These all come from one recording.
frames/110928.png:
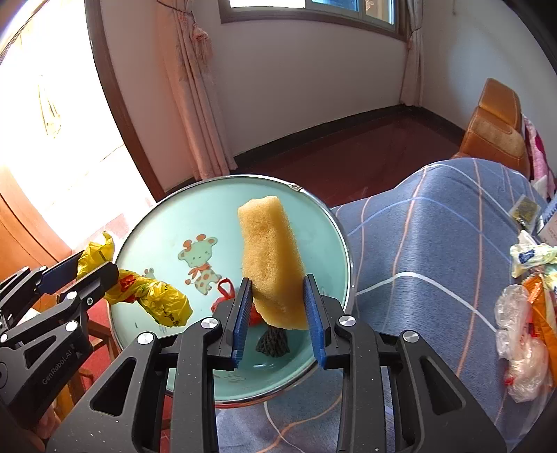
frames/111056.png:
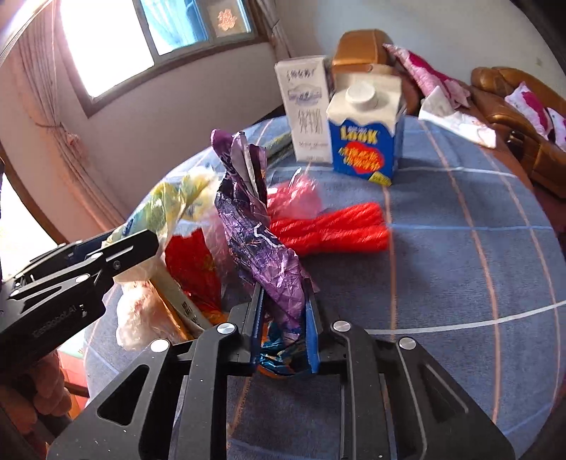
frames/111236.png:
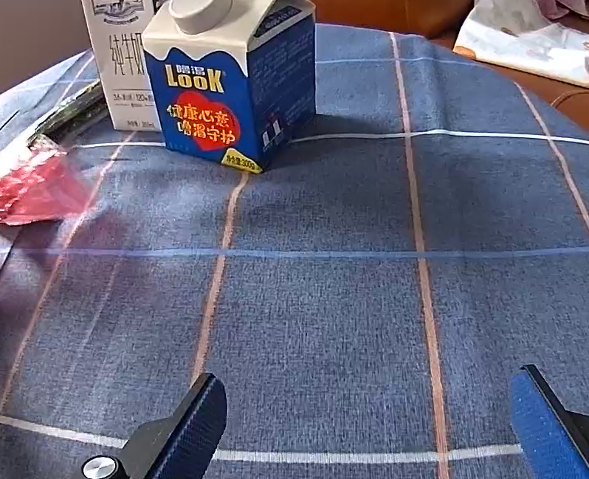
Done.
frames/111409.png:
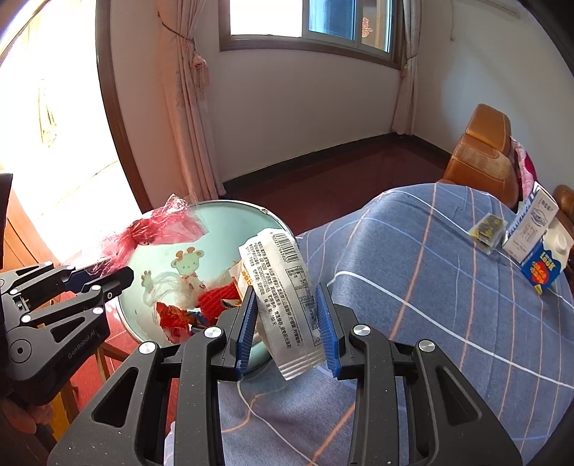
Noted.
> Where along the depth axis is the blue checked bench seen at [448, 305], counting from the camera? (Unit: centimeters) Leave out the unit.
18.0
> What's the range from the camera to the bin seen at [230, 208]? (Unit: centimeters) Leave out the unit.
30.6
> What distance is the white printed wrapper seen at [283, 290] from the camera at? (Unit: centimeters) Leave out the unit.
11.4
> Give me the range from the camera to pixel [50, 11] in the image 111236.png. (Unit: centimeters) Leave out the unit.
134.4
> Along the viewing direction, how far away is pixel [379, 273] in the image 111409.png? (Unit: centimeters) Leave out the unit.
20.6
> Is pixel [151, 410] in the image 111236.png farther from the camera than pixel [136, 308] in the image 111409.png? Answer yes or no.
no
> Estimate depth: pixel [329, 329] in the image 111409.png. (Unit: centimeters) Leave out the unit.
7.9
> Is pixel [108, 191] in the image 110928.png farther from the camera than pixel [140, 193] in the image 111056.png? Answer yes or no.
yes
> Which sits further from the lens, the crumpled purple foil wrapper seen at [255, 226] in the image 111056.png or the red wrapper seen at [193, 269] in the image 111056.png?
red wrapper
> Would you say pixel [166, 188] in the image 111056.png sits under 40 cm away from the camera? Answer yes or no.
yes
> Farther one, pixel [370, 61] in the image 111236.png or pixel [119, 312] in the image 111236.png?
pixel [370, 61] in the image 111236.png
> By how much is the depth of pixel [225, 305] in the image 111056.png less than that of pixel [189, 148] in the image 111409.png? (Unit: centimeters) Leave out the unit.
70.1
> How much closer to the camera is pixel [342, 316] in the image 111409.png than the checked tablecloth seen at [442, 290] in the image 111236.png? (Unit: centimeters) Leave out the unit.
9.7
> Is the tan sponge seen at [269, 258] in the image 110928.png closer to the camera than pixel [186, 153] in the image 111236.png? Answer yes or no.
yes
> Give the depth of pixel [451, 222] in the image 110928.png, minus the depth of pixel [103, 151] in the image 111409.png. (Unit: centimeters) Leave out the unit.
-163.5
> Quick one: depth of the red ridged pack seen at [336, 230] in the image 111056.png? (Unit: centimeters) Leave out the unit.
16.2
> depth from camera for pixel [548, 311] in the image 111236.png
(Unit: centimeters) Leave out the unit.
16.6
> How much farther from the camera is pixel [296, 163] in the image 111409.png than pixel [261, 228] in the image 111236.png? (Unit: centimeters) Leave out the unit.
130.4
